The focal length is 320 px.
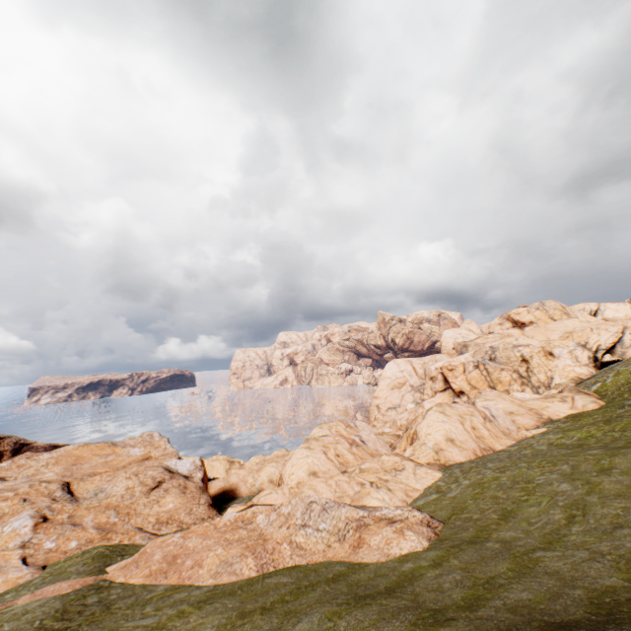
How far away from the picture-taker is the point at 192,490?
3203 centimetres

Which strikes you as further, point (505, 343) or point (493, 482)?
point (505, 343)

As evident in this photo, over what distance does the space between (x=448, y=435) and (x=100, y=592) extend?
30.7m

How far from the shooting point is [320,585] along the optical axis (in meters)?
12.9

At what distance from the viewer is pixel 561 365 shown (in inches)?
2618

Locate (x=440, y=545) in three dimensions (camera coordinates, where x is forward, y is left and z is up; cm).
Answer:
(1479, -585, -1079)

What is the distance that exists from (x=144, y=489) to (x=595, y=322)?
90.2m

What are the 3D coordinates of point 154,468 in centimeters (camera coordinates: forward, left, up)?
(3375, 1724, -1640)

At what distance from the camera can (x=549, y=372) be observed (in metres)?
66.6

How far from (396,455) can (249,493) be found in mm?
21399

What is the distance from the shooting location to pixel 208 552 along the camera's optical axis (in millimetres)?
17000

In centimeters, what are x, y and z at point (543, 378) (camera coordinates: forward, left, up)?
(6656, -4815, -1321)

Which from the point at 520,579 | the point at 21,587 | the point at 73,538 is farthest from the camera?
the point at 73,538

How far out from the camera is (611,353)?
65062mm

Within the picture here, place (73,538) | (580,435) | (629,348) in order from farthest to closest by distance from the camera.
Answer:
(629,348)
(580,435)
(73,538)

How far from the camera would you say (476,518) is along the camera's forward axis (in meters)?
17.7

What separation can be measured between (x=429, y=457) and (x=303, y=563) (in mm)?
20015

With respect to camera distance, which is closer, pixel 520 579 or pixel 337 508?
pixel 520 579

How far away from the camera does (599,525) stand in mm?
13117

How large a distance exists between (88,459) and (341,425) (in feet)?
131

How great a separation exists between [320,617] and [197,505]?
25.5m

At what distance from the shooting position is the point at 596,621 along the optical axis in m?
6.41

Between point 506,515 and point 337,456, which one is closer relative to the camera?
point 506,515
